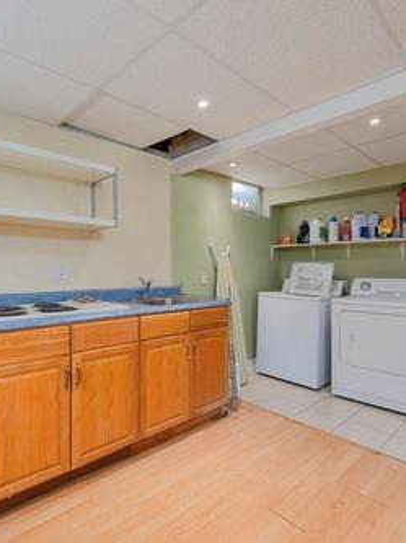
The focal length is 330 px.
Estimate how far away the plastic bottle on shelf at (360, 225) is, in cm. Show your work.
Opposite edges: (358, 212), (360, 240)
Real size ≈ 29.3 cm
Apparent size = √((360 − 358)² + (240 − 212)²) = 28 px
Distance = focal length × real size ÷ apparent size = 330 × 29.3 ÷ 28 = 345.3 cm
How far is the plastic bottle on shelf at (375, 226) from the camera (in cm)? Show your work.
Opposite edges: (375, 211), (372, 238)
Real size ≈ 28.5 cm
Apparent size = √((375 − 372)² + (238 − 211)²) = 27 px
Distance = focal length × real size ÷ apparent size = 330 × 28.5 ÷ 27 = 348.3 cm
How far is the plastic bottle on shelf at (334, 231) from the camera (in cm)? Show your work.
Opposite edges: (333, 216), (333, 242)
Real size ≈ 29.7 cm
Apparent size = 242 − 216 = 26 px
Distance = focal length × real size ÷ apparent size = 330 × 29.7 ÷ 26 = 377.0 cm
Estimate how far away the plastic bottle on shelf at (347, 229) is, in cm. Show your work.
Opposite edges: (346, 217), (346, 241)
Real size ≈ 26.6 cm
Apparent size = 241 − 217 = 24 px
Distance = focal length × real size ÷ apparent size = 330 × 26.6 ÷ 24 = 365.8 cm
